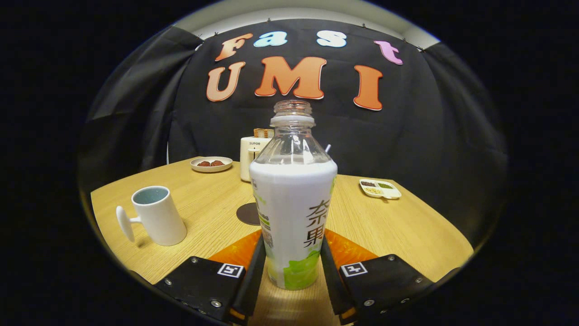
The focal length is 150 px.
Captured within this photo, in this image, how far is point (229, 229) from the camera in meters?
0.224

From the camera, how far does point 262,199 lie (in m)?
0.087

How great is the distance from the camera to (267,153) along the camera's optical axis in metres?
0.088

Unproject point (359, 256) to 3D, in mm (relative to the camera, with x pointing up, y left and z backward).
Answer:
(-72, -48, -80)

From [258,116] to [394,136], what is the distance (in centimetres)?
64.2

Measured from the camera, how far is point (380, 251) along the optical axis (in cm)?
18.4

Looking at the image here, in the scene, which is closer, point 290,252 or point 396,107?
point 290,252

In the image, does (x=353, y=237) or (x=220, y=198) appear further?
(x=220, y=198)

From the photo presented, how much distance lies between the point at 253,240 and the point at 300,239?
4.8cm

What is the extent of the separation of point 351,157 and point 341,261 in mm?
591

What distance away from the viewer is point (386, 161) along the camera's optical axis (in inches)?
23.15

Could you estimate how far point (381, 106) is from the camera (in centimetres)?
52.6

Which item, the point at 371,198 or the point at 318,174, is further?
the point at 371,198

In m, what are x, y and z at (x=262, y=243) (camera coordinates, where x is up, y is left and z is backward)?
(-0.073, 0.026, -0.109)

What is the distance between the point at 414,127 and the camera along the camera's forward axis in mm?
522

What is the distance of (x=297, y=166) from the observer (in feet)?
0.256

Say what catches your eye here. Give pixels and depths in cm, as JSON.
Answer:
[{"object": "bottle", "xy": [293, 199], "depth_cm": 8.0}]

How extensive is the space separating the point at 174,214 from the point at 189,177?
0.304 meters
